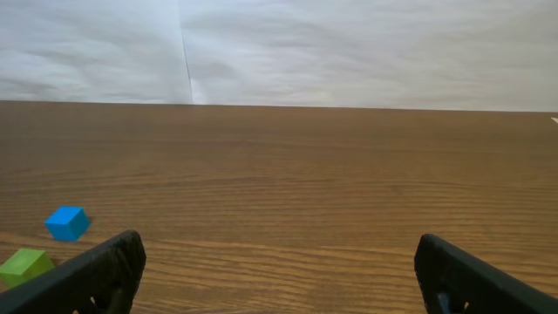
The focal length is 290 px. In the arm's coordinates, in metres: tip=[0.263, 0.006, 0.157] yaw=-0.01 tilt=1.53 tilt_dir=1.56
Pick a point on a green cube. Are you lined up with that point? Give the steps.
Green cube: pixel (28, 264)
Spot straight below the gripper: below the image
Gap right in the image ≈ -0.230 m
Gap up in the image ≈ 0.100 m
Image right, in the arm's axes = (cos(yaw), sin(yaw)) = (cos(-0.01), sin(-0.01)) = (1.000, -0.010)
Image up, in the arm's axes = (-sin(yaw), cos(yaw)) = (0.010, 1.000)
Move = gap right × image right + gap up × image up = -0.230 × (1.000, -0.010) + 0.100 × (0.010, 1.000) = (-0.229, 0.102) m
Goal = tip + move = (0.263, 0.006) + (-0.229, 0.102) = (0.034, 0.108) m
Distance to move = √((-0.229)² + 0.102²) = 0.251 m
Lined up (within 0.02 m)? 0.251 ≥ 0.02, so no
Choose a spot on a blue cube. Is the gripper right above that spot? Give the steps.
Blue cube: pixel (66, 222)
Spot straight below the gripper: below the image
Gap right in the image ≈ -0.232 m
Gap up in the image ≈ 0.155 m
Image right, in the arm's axes = (cos(yaw), sin(yaw)) = (cos(-0.01), sin(-0.01)) = (1.000, -0.010)
Image up, in the arm's axes = (-sin(yaw), cos(yaw)) = (0.010, 1.000)
Move = gap right × image right + gap up × image up = -0.232 × (1.000, -0.010) + 0.155 × (0.010, 1.000) = (-0.230, 0.157) m
Goal = tip + move = (0.263, 0.006) + (-0.230, 0.157) = (0.033, 0.163) m
Distance to move = √((-0.230)² + 0.157²) = 0.278 m
Lined up (within 0.02 m)? 0.278 ≥ 0.02, so no
